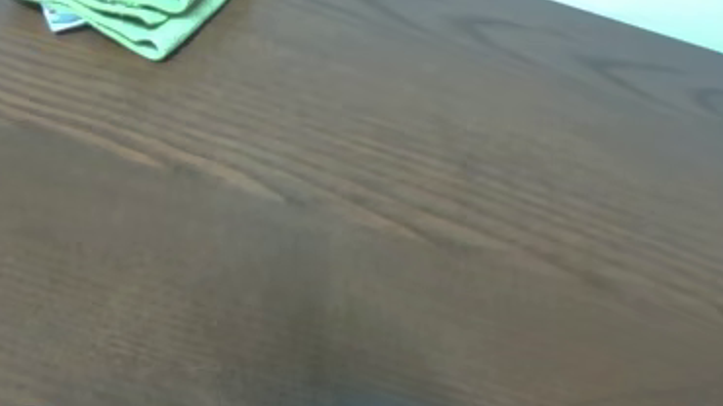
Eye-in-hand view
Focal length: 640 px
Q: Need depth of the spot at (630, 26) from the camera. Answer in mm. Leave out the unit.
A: 588
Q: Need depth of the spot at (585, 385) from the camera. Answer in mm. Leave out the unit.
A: 285
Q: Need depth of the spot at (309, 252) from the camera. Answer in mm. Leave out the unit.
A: 299
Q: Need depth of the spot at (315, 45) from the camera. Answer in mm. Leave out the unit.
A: 430
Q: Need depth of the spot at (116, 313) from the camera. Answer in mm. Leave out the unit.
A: 250
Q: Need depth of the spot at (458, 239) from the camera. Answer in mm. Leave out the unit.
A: 331
